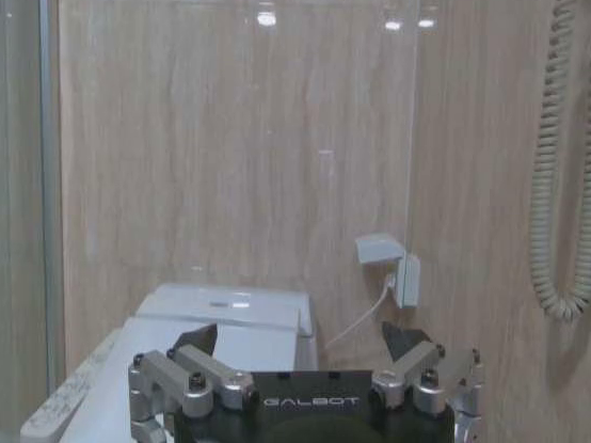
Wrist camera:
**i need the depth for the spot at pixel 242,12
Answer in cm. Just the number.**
100.9

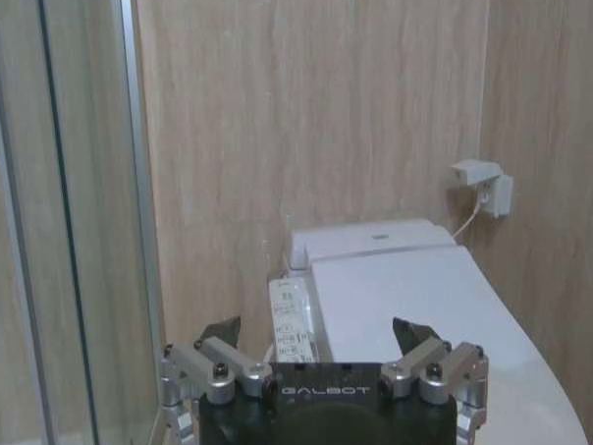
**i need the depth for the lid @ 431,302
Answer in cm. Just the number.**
63.8

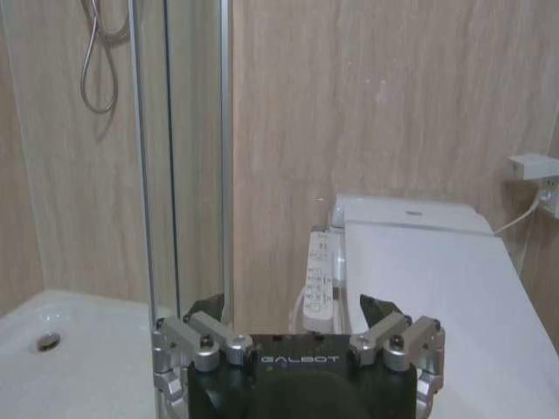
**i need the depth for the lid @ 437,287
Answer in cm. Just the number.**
60.9

